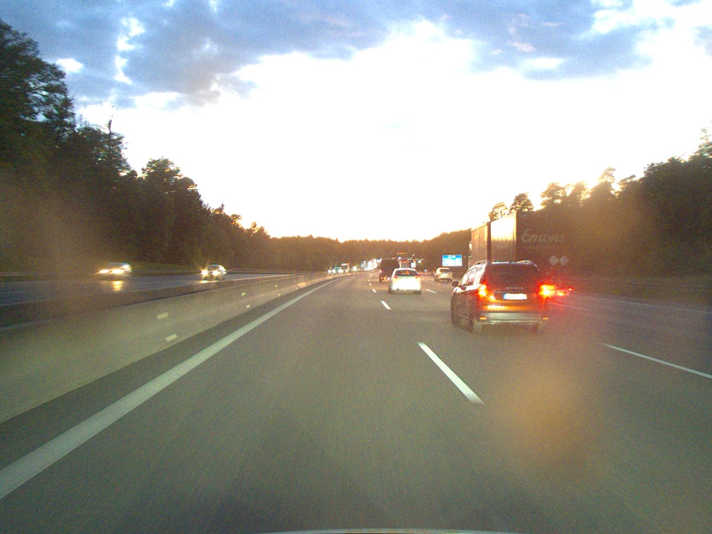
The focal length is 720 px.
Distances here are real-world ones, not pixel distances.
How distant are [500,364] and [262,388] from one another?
4246 millimetres

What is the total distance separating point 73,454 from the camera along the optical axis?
5.88m

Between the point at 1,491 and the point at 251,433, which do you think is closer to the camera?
the point at 1,491

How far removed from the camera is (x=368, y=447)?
6159 mm

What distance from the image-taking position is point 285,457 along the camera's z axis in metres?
5.84

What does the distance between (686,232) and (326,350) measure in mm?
65700

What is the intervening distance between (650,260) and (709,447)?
63802 millimetres

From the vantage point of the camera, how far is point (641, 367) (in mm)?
11186

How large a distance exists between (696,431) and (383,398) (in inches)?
130

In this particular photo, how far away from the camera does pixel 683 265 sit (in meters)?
59.6

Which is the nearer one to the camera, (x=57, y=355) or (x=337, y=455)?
(x=337, y=455)

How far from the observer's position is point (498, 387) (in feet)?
30.4

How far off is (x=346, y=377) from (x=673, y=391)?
167 inches

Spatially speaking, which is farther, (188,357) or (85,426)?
(188,357)

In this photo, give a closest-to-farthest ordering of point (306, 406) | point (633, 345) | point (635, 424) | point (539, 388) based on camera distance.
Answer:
point (635, 424), point (306, 406), point (539, 388), point (633, 345)

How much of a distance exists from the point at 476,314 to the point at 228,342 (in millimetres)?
5790

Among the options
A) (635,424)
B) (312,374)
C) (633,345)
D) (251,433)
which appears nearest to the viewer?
(251,433)

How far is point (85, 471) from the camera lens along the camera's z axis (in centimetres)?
539

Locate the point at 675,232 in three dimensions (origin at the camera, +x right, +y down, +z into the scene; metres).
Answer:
(32.20, -3.31, 72.03)

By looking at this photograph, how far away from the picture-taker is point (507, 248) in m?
35.0

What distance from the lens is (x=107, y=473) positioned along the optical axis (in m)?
5.34

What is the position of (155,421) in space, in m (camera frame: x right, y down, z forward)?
(-1.97, 1.45, 7.11)

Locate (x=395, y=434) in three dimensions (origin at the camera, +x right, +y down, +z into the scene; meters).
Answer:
(0.36, 1.48, 6.63)
